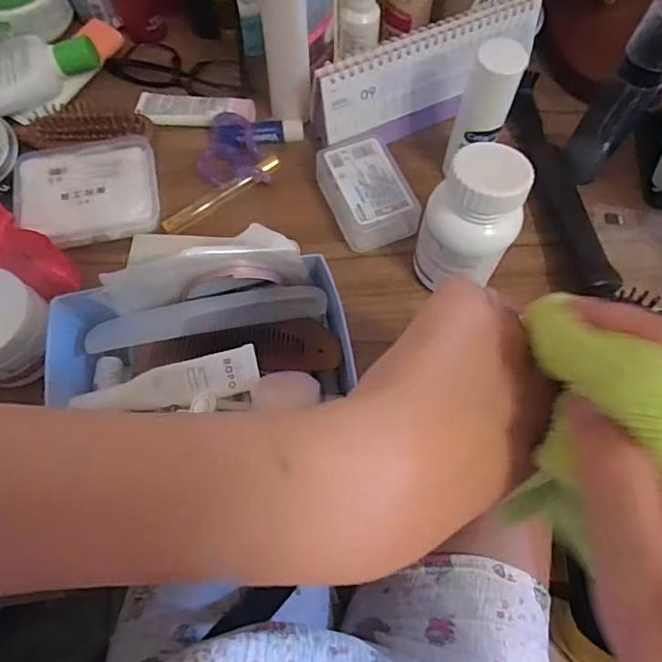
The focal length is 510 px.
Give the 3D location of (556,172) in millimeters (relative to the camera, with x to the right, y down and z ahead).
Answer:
(195, -136, 443)

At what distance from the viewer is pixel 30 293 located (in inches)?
14.00

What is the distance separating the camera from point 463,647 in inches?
19.80

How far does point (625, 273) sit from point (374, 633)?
42.8 centimetres

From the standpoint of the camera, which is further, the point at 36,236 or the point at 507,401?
the point at 36,236

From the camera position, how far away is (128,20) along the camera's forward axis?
1.695 feet

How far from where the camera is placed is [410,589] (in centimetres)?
55.1

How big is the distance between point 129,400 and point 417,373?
0.218 meters

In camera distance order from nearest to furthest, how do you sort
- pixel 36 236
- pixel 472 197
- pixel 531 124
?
pixel 472 197
pixel 36 236
pixel 531 124

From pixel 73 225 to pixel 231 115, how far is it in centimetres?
16.6

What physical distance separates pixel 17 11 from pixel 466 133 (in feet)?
1.448

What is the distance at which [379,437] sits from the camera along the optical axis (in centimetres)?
16.1

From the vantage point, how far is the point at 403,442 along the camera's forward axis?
162 millimetres

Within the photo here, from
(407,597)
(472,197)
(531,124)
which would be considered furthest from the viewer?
(407,597)

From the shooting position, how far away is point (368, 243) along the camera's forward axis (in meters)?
0.427

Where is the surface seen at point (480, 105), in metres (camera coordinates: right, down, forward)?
(0.111, -0.166, 0.379)

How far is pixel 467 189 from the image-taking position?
314 millimetres

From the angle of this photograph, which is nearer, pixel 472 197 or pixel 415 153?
pixel 472 197

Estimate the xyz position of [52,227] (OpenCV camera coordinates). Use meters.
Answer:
(-0.226, -0.084, 0.417)

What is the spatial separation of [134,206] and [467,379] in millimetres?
350

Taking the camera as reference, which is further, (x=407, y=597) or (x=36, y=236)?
(x=407, y=597)

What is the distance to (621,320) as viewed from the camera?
0.516 ft

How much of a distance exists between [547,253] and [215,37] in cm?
39.8
